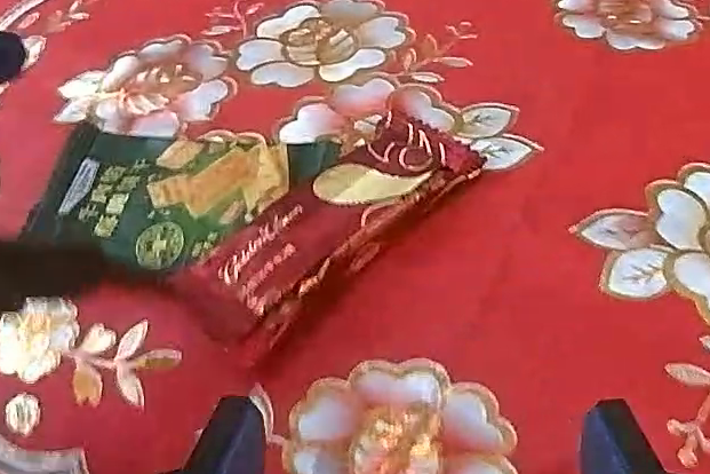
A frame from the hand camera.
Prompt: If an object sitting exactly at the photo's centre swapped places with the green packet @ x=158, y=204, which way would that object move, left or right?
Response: left

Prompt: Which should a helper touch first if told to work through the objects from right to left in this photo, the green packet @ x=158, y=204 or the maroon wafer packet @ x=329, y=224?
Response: the maroon wafer packet

